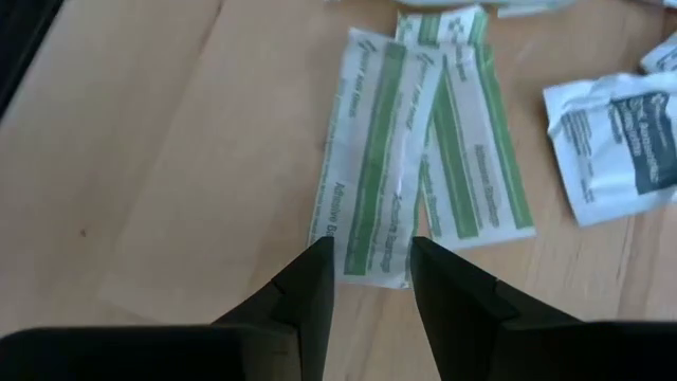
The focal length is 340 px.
### Quick one: lateral offset from the jaws to the green-striped packet at (391, 72) (cm)?
right: 0.6 centimeters

### How close are the fingertips to the long green-white strip packet at (471, 179), distance-wise?
A) 4.0 centimeters
B) 2.9 centimeters
C) 2.0 centimeters
D) 5.7 centimeters
A

### Is the green-striped packet at (391, 72) still farther away than 7 centimeters along the line the tool tip is pointing?
A) Yes
B) No
B

### How far vertically does the green-striped packet at (391, 72) sit from the gripper's forward line, in the gripper's own frame?
A) down: 5.2 centimeters
B) up: 5.2 centimeters
B

